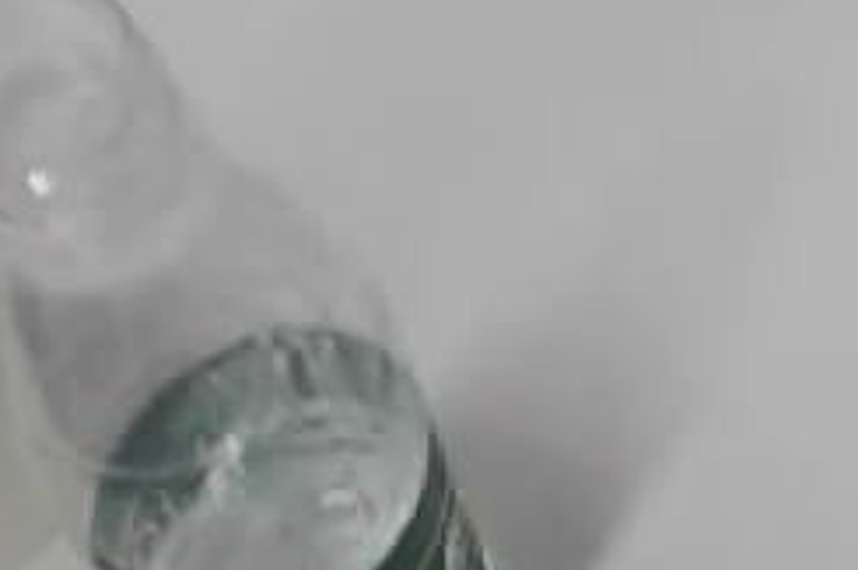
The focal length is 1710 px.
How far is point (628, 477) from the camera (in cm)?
37.7
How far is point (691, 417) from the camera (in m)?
0.383
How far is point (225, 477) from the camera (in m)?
0.255
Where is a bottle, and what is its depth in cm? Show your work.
Position in the image: (222, 410)
Edge pixels: (36, 468), (382, 315)
Apparent span = √((382 − 36)² + (468 − 315)²) = 378 px
Real span ≈ 5.7 cm
Depth = focal length × real span ÷ apparent span = 1710 × 5.7 ÷ 378 = 25.8 cm
